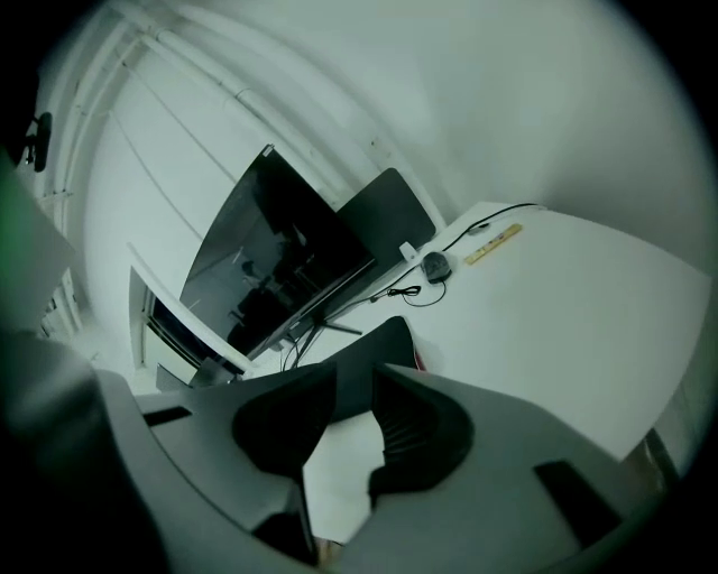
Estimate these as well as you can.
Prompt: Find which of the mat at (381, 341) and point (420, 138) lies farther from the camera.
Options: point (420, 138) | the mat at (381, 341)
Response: point (420, 138)

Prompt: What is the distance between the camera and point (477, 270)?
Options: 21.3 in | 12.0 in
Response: 12.0 in

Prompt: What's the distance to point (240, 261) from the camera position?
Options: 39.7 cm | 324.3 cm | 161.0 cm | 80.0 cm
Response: 39.7 cm

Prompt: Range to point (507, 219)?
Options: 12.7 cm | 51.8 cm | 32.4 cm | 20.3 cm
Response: 32.4 cm

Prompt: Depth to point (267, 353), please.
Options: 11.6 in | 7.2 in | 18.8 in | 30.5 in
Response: 30.5 in

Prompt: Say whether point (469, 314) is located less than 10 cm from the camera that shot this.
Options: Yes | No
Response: No

